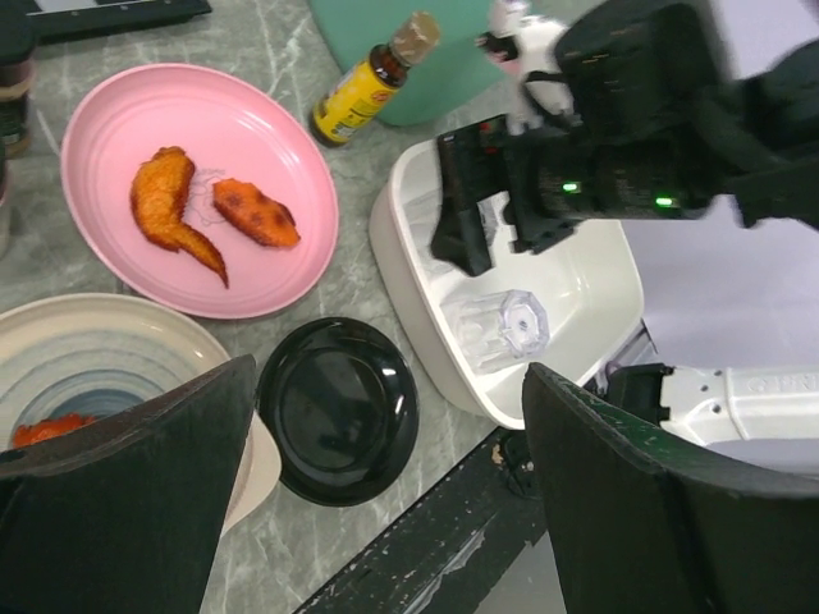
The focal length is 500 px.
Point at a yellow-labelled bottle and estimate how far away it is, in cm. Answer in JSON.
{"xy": [376, 77], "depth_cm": 39.3}
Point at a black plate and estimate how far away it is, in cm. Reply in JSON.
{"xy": [337, 397], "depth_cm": 41.4}
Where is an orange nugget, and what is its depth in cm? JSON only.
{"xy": [254, 214], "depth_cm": 38.7}
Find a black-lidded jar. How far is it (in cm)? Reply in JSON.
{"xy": [18, 90], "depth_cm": 26.2}
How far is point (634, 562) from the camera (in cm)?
7.5
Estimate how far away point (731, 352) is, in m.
0.710
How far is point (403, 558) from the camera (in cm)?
42.6
